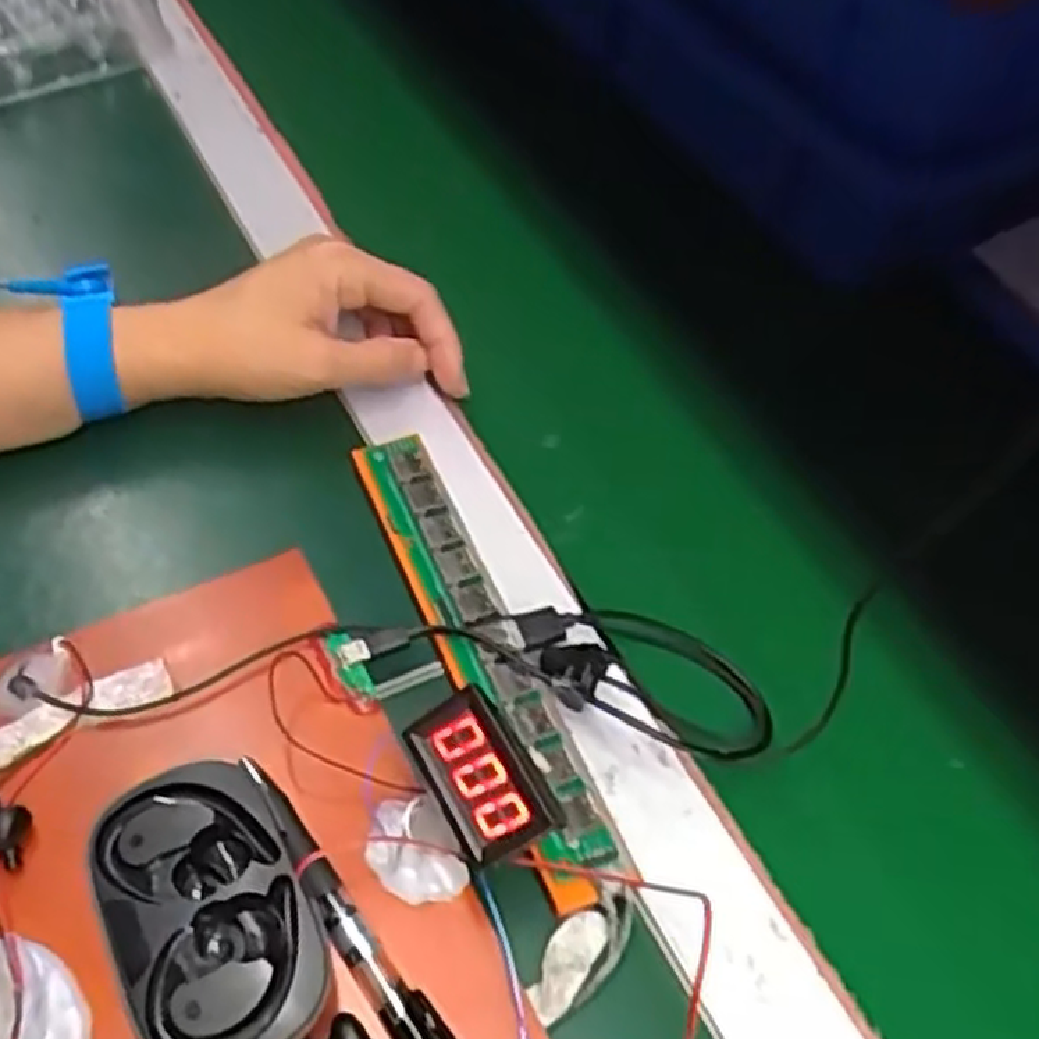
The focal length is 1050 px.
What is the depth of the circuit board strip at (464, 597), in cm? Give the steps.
Endpoints: (388, 443), (597, 900)
True size ≈ 18.5 cm
Apparent size = √((597 − 388)² + (900 − 443)²) = 503 px
Depth = focal length × true size ÷ apparent size = 1050 × 18.5 ÷ 503 = 38.6 cm
